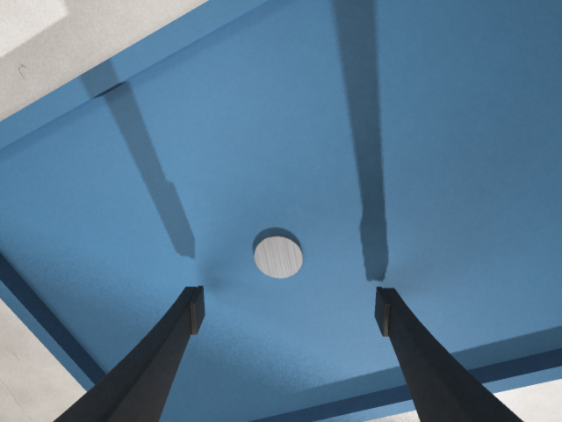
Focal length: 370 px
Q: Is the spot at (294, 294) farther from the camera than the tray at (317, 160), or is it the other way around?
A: The more distant is the spot at (294, 294).
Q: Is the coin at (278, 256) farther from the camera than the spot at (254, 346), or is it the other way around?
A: The more distant is the spot at (254, 346).
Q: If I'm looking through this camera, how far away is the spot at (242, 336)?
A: The depth is 17.4 centimeters.
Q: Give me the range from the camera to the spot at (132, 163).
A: 14.1 centimeters or so.
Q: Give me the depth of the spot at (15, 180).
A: Roughly 14.9 centimeters.
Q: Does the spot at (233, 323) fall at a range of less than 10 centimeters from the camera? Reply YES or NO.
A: NO.
